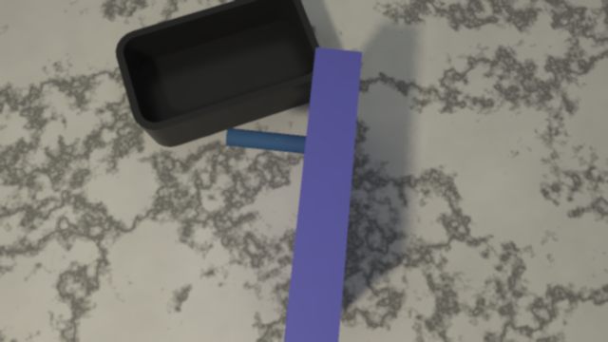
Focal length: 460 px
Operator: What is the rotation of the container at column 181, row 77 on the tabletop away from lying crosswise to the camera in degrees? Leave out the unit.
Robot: 20
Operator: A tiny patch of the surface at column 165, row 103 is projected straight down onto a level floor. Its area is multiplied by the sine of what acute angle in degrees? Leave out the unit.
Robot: 90
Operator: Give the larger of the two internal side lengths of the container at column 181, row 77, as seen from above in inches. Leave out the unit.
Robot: 5
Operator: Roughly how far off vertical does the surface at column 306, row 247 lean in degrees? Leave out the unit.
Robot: 90
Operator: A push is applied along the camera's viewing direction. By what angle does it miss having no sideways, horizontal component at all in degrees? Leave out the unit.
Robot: 14
